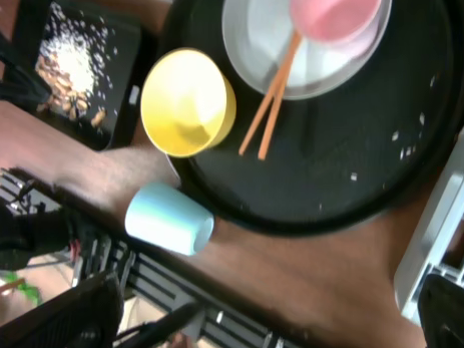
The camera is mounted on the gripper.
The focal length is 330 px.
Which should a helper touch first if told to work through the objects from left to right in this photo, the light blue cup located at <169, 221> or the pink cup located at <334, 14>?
the light blue cup

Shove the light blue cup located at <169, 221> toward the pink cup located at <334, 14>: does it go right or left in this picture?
right

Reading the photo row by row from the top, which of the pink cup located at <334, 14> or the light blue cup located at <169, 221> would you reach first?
the pink cup

